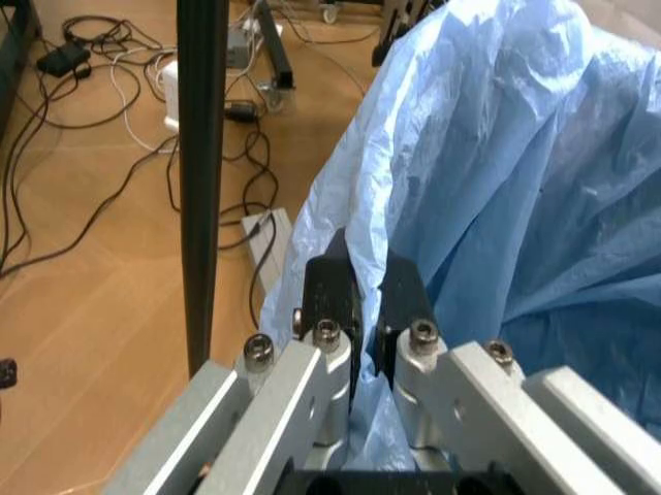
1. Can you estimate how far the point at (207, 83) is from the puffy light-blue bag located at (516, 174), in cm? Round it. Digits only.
28
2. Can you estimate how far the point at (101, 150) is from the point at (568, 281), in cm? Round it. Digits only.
123
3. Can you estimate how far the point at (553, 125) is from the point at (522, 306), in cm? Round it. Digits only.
9
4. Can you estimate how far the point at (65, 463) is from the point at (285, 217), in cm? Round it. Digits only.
63
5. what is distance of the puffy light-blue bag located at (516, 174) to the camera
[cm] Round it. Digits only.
16
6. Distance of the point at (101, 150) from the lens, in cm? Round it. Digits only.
104
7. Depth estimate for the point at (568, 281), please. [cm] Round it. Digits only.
19
